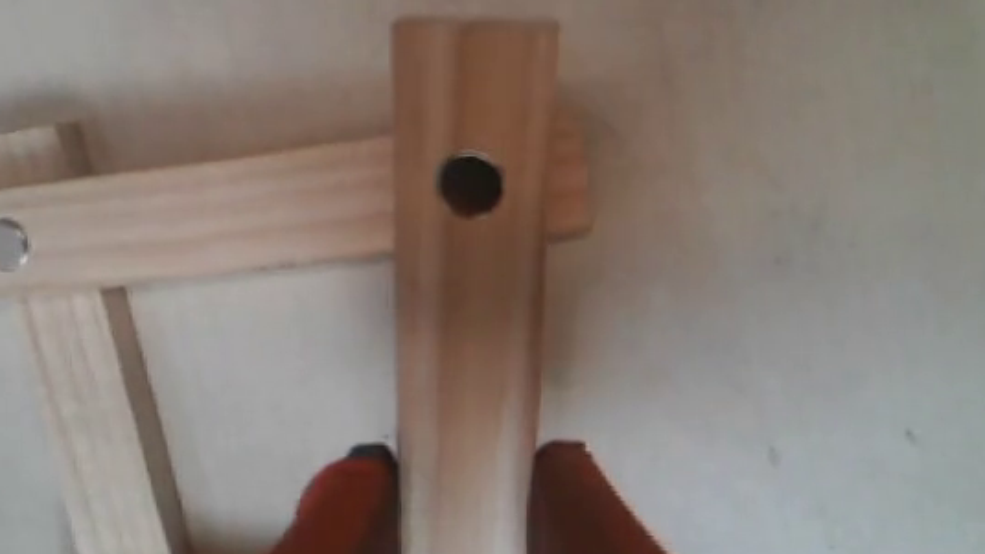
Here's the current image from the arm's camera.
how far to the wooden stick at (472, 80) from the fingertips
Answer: 0.057 meters
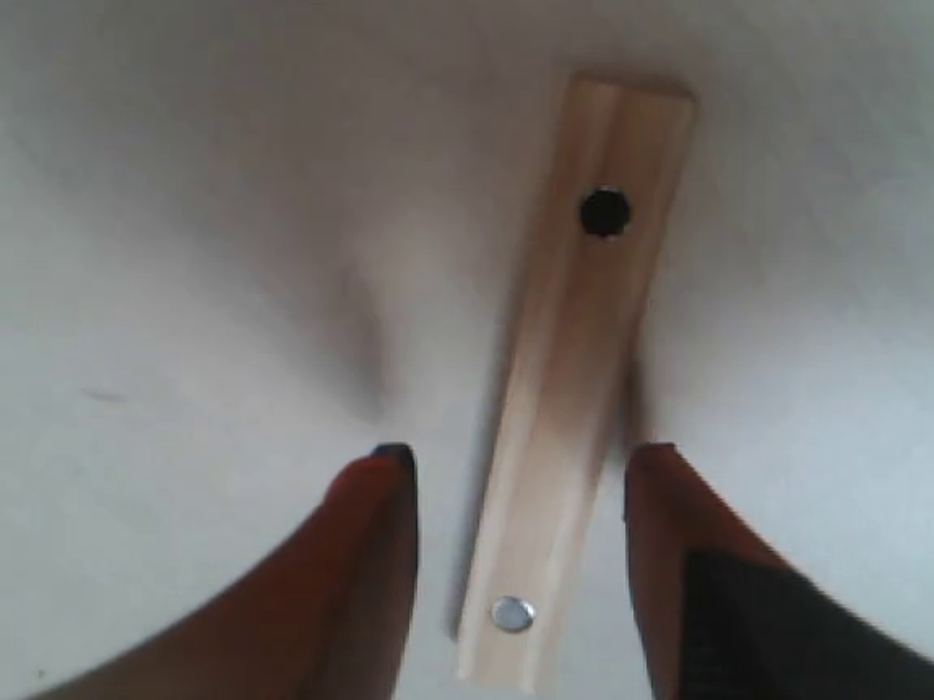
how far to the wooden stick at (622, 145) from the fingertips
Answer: 0.054 meters
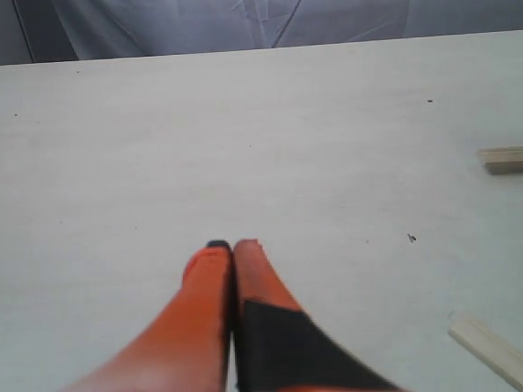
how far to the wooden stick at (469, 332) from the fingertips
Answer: 0.234 meters
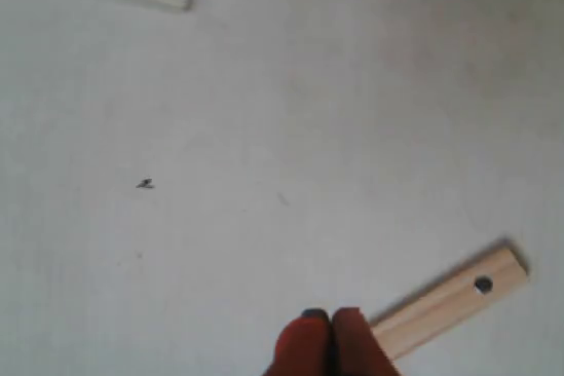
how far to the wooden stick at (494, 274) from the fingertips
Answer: 0.128 meters
